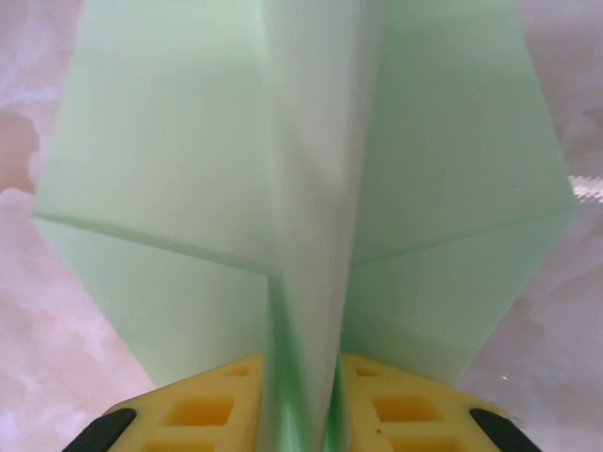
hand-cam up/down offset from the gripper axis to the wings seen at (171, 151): Up: 48 mm.
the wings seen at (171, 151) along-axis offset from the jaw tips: 31 mm.
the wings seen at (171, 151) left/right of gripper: Left.
